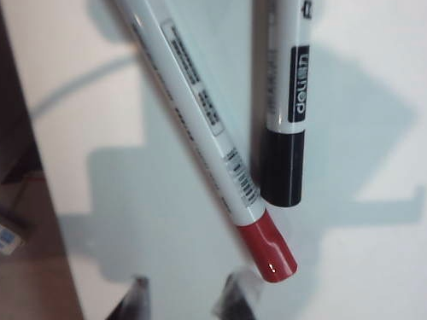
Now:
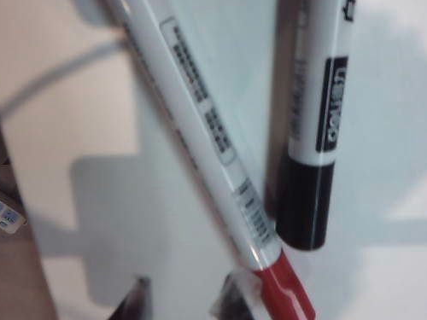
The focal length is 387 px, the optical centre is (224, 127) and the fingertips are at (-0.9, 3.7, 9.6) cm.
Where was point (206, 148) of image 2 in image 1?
[200, 121]
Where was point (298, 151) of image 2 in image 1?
[274, 123]
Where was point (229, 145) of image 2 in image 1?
[218, 120]
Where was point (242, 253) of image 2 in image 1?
[233, 212]
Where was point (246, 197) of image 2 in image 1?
[234, 162]
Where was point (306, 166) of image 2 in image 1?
[281, 134]
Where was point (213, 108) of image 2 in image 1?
[205, 90]
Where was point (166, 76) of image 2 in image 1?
[167, 64]
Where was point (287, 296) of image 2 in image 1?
[272, 247]
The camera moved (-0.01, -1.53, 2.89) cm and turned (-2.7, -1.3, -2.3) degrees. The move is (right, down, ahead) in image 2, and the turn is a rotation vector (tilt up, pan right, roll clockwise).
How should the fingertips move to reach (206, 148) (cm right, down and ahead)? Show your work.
Match in image 1: (200, 121)
Lens distortion: small
Without the rotation = (200, 121) rotated by (2.7, 1.3, 2.3) degrees = (209, 102)
Parallax in y = 102 − 148 = -46 px
Pixels from centre = 102 − 127 = -25 px
Depth = (focal length × move down − pixels from centre × move ahead) / parallax = (387 × (-1.53) − (-25) × 2.89) / (-46) = (-592.11 − (-72.25)) / (-46) = -519.86 / (-46) = 11.3 cm
Right of the camera = (x − centre x) × depth / focal length = (206 − 224) × 11.3 / 387 = -0.5 cm
Down from the camera = (y − centre y) × depth / focal length = (148 − 127) × 11.3 / 387 = 0.6 cm
Offset = (right, down, depth) − fingertips = (-0.5, 0.6, 11.3) − (-0.9, 3.7, 9.6) = (0.4, -3.1, 1.7) cm
Is that point where the fingertips would close? no
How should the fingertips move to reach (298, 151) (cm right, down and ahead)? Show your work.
Match in image 1: (274, 123)
Lens distortion: small
Without the rotation = (274, 123) rotated by (2.7, 1.3, 2.3) degrees = (284, 107)
Parallax in y = 107 − 151 = -44 px
Pixels from centre = 107 − 127 = -20 px
Depth = (focal length × move down − pixels from centre × move ahead) / parallax = (387 × (-1.53) − (-20) × 2.89) / (-44) = (-592.11 − (-57.8)) / (-44) = -534.31 / (-44) = 12.1 cm
Right of the camera = (x − centre x) × depth / focal length = (298 − 224) × 12.1 / 387 = 2.3 cm
Down from the camera = (y − centre y) × depth / focal length = (151 − 127) × 12.1 / 387 = 0.8 cm
Offset = (right, down, depth) − fingertips = (2.3, 0.8, 12.1) − (-0.9, 3.7, 9.6) = (3.2, -2.9, 2.5) cm
Is that point where the fingertips would close? no
